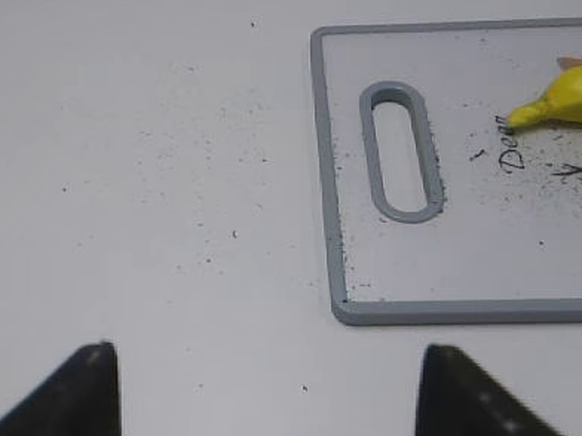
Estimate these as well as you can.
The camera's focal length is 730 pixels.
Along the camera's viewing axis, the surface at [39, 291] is 37.7cm out.
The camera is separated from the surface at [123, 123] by 45.0cm.
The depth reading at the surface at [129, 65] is 48.2cm.
